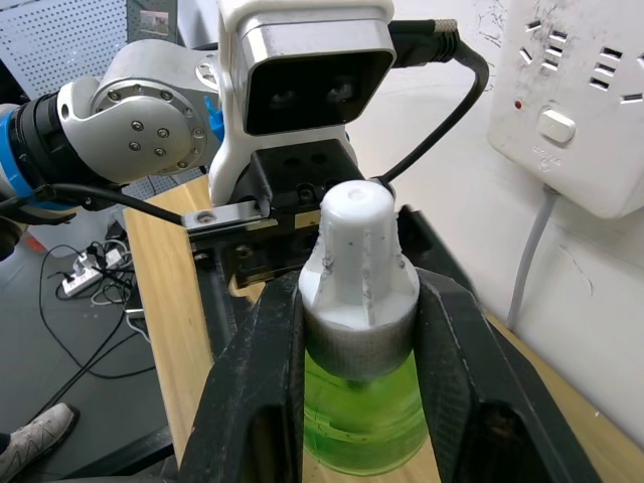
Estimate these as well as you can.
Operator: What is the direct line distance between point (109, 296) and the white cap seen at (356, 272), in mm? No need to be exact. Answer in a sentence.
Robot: The segment joining point (109, 296) and the white cap seen at (356, 272) has a length of 1389 mm.
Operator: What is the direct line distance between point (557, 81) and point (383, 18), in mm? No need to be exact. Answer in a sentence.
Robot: The segment joining point (557, 81) and point (383, 18) has a length of 128 mm.
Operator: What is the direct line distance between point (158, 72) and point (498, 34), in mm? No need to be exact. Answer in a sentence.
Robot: The segment joining point (158, 72) and point (498, 34) has a length of 196 mm.
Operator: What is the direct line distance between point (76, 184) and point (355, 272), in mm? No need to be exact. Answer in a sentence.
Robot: The segment joining point (76, 184) and point (355, 272) has a length of 199 mm.
